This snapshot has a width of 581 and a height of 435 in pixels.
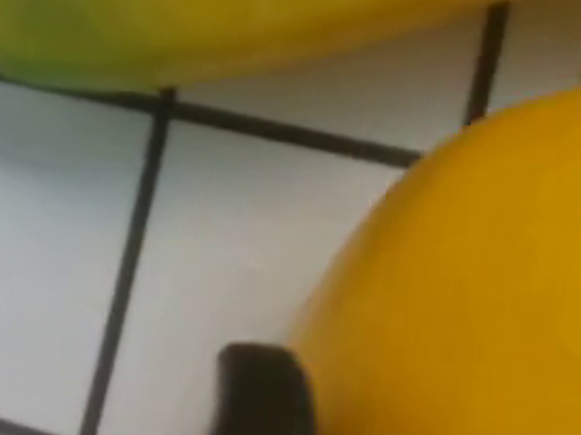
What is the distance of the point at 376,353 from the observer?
0.115 meters

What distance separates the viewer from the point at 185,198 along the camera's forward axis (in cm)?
17.4

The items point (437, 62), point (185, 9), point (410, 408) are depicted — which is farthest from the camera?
point (437, 62)

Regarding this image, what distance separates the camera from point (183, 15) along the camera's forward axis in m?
0.135

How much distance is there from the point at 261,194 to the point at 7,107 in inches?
1.54

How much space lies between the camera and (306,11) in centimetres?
13.4

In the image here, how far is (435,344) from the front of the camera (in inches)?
4.41

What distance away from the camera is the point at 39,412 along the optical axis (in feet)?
0.583

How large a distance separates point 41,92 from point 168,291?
3.4 centimetres

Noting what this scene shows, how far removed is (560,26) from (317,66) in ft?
0.101

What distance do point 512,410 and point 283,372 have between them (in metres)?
0.019

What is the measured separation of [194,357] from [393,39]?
0.050 metres

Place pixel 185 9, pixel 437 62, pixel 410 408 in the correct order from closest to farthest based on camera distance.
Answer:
pixel 410 408 → pixel 185 9 → pixel 437 62

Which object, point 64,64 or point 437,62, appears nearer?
point 64,64

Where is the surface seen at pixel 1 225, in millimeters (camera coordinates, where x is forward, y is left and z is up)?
(179, 41, -1)

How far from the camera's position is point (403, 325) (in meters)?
0.114

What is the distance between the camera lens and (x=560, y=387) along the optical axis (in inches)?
4.25

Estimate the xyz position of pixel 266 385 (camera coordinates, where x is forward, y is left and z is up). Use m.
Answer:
(0.102, 0.002, -0.013)

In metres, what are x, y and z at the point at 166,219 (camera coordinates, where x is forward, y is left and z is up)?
(0.175, 0.017, 0.000)

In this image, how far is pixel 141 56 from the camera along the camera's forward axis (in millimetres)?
138

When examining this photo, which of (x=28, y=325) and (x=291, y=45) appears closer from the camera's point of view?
(x=291, y=45)

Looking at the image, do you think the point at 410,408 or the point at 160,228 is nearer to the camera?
the point at 410,408
